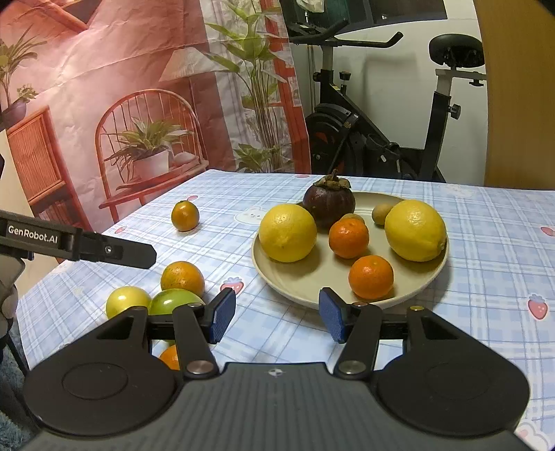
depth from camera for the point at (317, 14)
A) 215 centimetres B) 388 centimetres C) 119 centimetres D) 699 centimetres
C

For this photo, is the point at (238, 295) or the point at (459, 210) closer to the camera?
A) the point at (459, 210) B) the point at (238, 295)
B

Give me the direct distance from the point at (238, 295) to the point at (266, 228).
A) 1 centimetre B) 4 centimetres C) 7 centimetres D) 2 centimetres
C

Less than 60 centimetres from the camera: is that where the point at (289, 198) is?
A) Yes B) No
A

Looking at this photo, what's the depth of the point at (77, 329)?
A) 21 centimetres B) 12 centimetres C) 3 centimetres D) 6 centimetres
A

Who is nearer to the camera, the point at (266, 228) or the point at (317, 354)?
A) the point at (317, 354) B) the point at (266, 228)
A

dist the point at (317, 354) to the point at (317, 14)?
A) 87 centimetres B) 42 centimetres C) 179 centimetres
C

